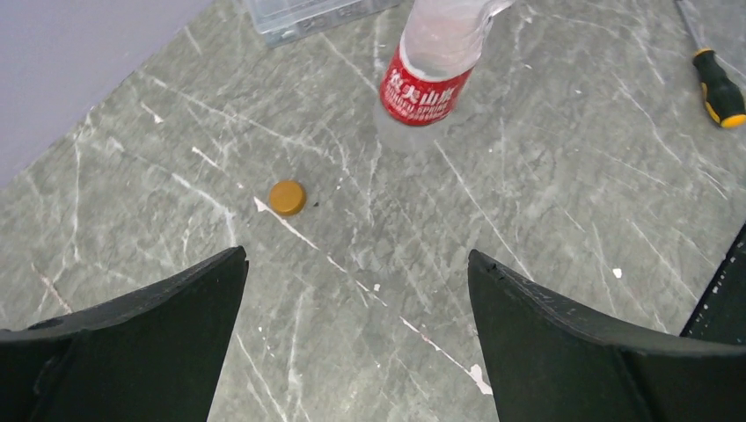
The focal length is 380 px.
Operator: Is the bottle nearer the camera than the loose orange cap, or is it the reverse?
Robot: the bottle
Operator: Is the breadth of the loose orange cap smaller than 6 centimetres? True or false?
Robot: true
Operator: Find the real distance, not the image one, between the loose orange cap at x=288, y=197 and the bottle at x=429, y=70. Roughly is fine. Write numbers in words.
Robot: twenty-four centimetres
